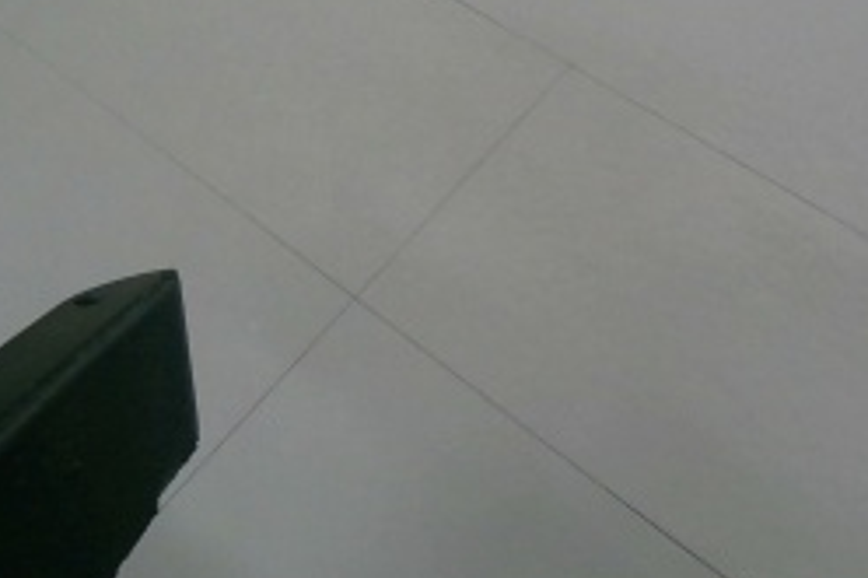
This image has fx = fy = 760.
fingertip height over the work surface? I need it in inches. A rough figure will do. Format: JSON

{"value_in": 3}

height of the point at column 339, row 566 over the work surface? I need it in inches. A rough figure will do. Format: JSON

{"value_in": 0}

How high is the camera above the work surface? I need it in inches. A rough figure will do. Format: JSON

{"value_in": 7}

